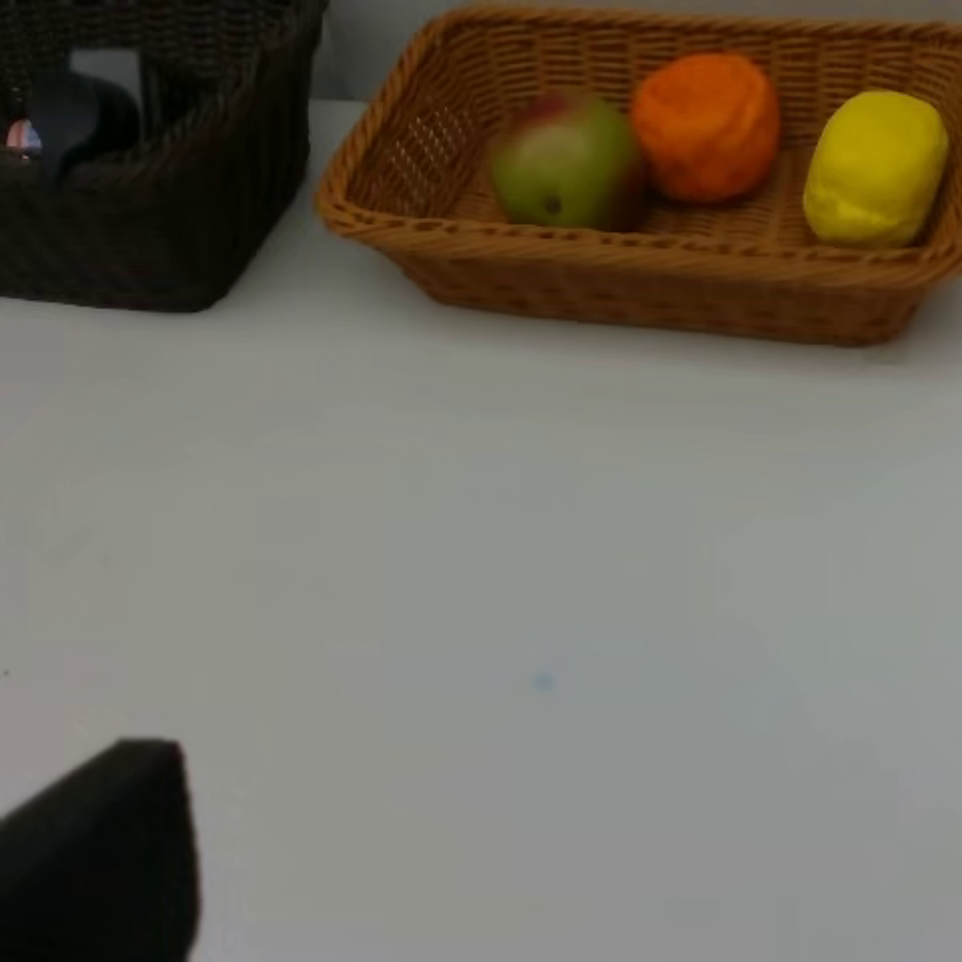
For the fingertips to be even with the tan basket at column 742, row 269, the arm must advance 38 cm.
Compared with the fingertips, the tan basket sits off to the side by 4 cm right.
